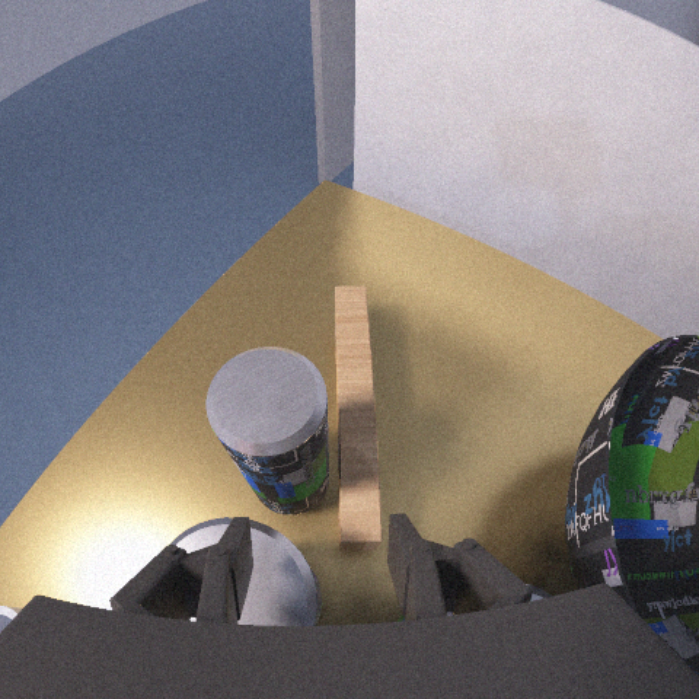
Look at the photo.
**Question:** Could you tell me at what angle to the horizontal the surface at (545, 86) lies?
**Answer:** 90 deg

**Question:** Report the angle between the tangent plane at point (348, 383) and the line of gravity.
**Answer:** 90 deg

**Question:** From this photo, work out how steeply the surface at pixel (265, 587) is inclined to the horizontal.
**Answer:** 0 deg

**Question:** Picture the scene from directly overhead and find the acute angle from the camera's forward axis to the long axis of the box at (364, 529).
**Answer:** 5 deg

